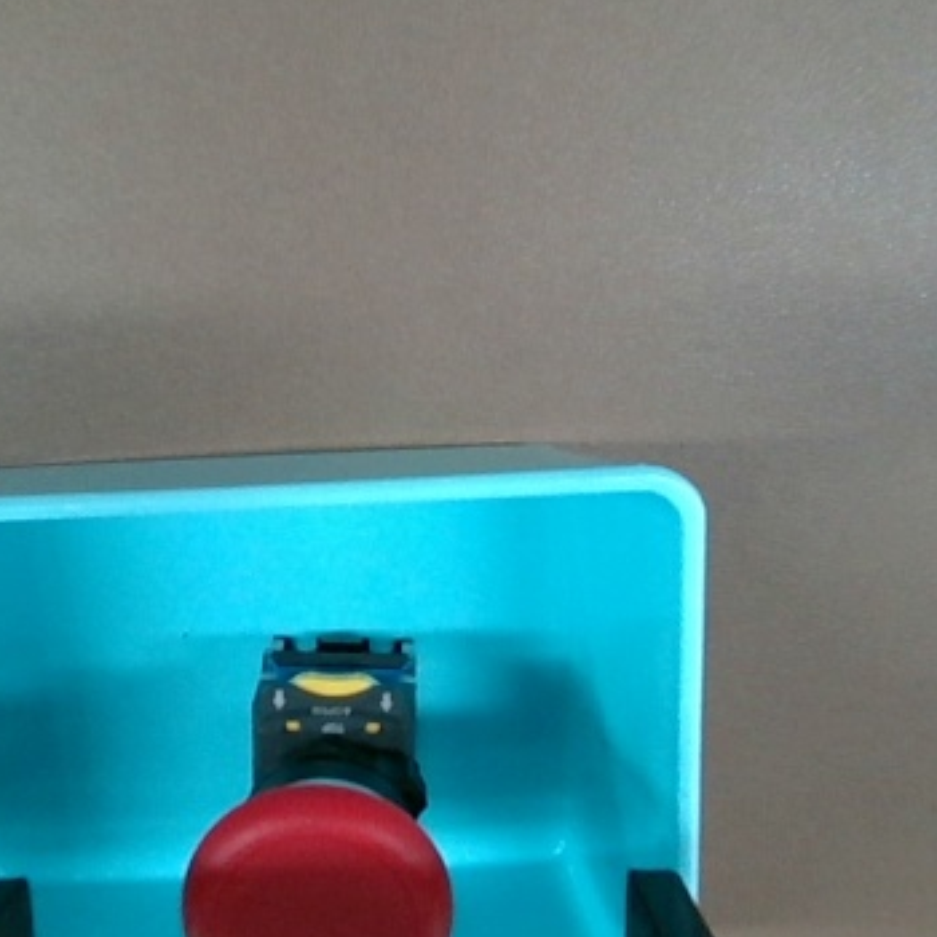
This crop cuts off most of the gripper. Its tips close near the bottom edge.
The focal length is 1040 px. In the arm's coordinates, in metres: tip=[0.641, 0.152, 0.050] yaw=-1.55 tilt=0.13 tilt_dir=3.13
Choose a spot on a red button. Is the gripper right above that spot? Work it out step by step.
Red button: at (317, 903)
Spot straight below the gripper: (334, 901)
Offset right in the image: about 0.000 m
Offset up in the image: about 0.014 m
Image right, in the arm's axes = (cos(yaw), sin(yaw)) = (cos(-1.55), sin(-1.55)) = (0.021, -1.000)
Image up, in the arm's axes = (-sin(yaw), cos(yaw)) = (1.000, 0.021)
Move = offset right * image right + offset up * image up = 0.000 * (0.021, -1.000) + 0.014 * (1.000, 0.021) = (0.014, 0.000) m
Goal = tip + move = (0.641, 0.152) + (0.014, 0.000) = (0.655, 0.152) m
Length of the move = sqrt(0.014^2 + 0.000^2) = 0.014 m
Lined up (within 0.02 m)? 0.014 < 0.02, so yes
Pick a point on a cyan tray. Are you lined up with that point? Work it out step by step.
Cyan tray: at (178, 552)
Spot straight below the gripper: (334, 901)
Offset right in the image: about -0.033 m
Offset up in the image: about 0.044 m
Image right, in the arm's axes = (cos(yaw), sin(yaw)) = (cos(-1.55), sin(-1.55)) = (0.021, -1.000)
Image up, in the arm's axes = (-sin(yaw), cos(yaw)) = (1.000, 0.021)
Move = offset right * image right + offset up * image up = -0.033 * (0.021, -1.000) + 0.044 * (1.000, 0.021) = (0.043, 0.034) m
Goal = tip + move = (0.641, 0.152) + (0.043, 0.034) = (0.684, 0.186) m
Length of the move = sqrt(0.043^2 + 0.034^2) = 0.055 m
Lined up (within 0.02 m)? 0.055 >= 0.02, so no
